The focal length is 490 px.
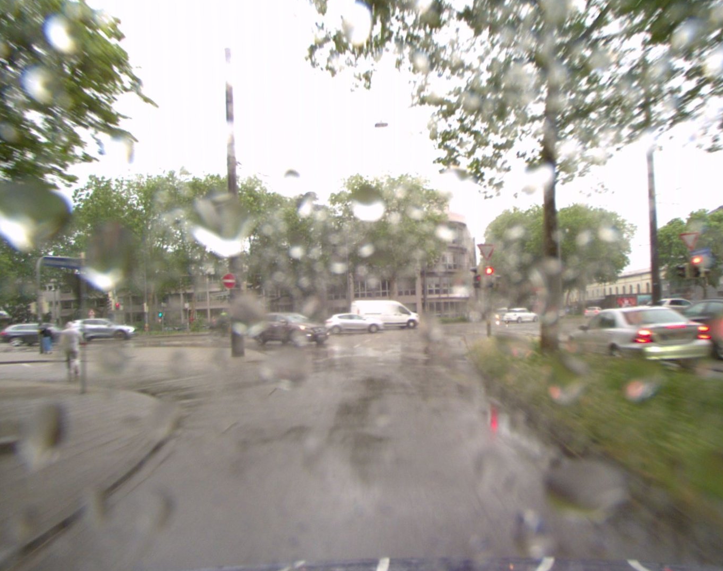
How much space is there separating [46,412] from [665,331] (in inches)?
479

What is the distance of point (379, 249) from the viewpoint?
63580 mm

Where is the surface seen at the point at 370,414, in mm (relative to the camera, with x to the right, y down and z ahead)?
(159, 2120, 7816)

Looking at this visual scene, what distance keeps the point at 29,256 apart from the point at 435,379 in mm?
84511

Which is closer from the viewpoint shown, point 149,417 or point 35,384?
point 149,417

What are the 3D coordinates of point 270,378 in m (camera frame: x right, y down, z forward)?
(-2.40, 2.51, 13.03)

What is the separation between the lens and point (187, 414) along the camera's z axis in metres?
9.02

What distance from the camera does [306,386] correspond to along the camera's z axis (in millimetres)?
11106

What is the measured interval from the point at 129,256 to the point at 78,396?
53.2 metres

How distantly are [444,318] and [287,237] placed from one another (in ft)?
86.8

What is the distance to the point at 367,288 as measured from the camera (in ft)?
258

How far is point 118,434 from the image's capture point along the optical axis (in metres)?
7.25

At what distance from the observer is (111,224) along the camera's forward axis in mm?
58301

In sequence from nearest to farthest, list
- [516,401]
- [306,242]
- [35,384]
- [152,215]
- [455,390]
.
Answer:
[516,401] < [455,390] < [35,384] < [152,215] < [306,242]

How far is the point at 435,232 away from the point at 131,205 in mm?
35249

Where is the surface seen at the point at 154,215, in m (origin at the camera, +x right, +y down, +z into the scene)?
(-22.96, -7.72, 56.19)

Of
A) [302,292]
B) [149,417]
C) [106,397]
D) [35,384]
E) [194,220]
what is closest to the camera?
[149,417]

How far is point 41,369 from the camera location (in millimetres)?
19644

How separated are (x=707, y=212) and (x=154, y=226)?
221 feet

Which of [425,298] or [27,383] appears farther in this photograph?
[425,298]

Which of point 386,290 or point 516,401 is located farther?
point 386,290

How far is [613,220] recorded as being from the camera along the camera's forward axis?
245ft

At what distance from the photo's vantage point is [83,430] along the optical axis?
756cm
